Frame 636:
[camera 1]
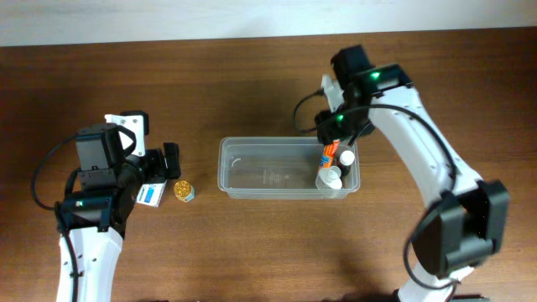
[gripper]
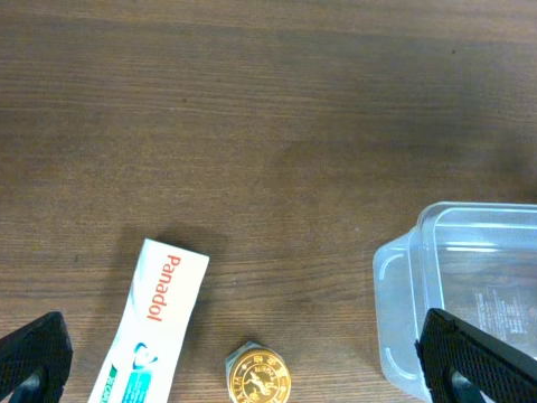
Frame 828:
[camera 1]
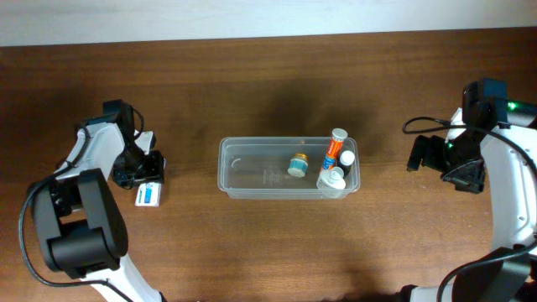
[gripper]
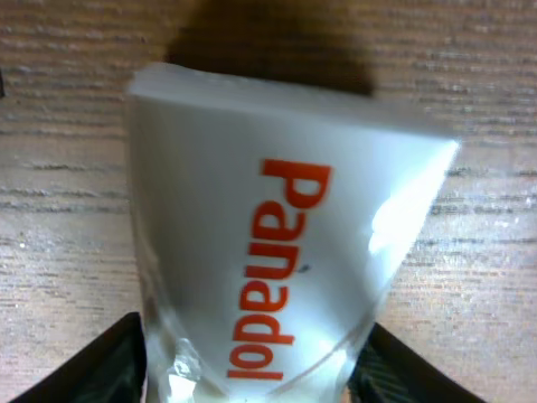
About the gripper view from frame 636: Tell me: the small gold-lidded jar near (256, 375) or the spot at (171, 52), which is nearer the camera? the small gold-lidded jar near (256, 375)
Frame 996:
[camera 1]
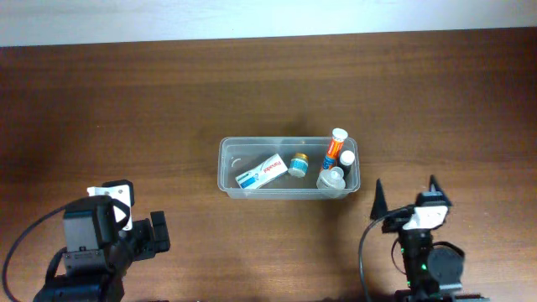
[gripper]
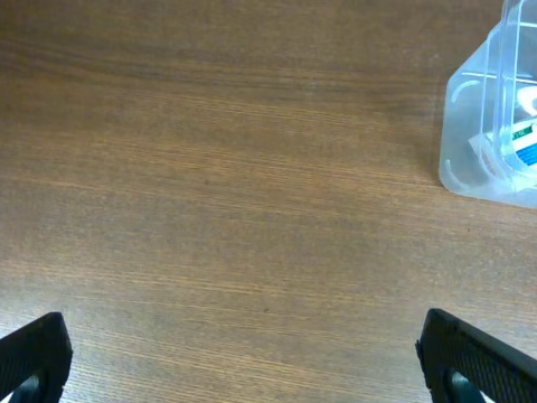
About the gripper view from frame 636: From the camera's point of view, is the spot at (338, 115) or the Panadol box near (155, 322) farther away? the spot at (338, 115)
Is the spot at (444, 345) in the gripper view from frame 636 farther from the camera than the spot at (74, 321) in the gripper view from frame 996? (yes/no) no
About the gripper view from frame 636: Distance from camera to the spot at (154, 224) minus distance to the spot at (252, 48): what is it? about -71 millimeters
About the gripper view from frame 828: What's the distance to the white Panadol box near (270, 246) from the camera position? about 65 millimeters
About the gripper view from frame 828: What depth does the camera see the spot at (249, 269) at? about 66 millimeters
